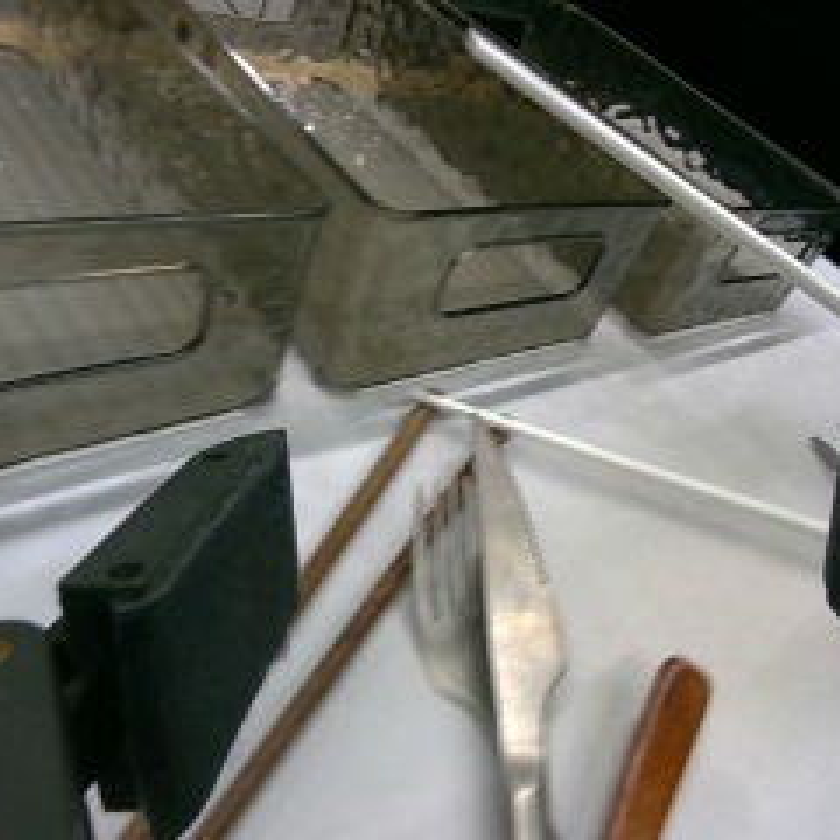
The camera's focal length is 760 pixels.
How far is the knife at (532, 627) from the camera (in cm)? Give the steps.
Physical size ≈ 2.1 cm
Opposite edges: (486, 631), (559, 626)
Size in the image = √((559 − 486)² + (631 − 626)²) = 73 px
Distance from the camera = focal length × physical size / size in the image = 760 × 2.1 / 73 = 21.9 cm
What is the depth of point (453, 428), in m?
0.285
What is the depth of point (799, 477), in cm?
34.8
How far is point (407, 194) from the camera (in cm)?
40.3
